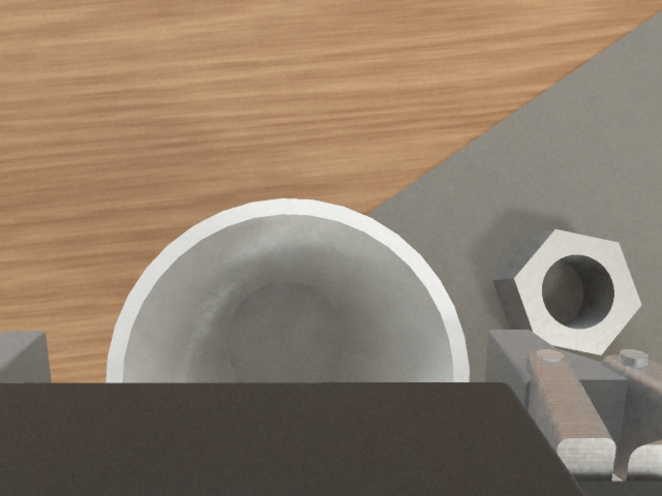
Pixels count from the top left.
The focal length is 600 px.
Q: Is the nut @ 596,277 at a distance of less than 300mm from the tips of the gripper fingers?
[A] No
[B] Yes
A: B
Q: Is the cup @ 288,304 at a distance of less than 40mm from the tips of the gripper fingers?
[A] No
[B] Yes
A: A
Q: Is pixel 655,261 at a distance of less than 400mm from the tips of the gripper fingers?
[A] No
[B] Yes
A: B
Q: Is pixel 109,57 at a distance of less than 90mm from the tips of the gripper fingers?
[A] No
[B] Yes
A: A
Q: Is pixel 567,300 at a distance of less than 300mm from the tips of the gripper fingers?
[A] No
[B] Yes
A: B
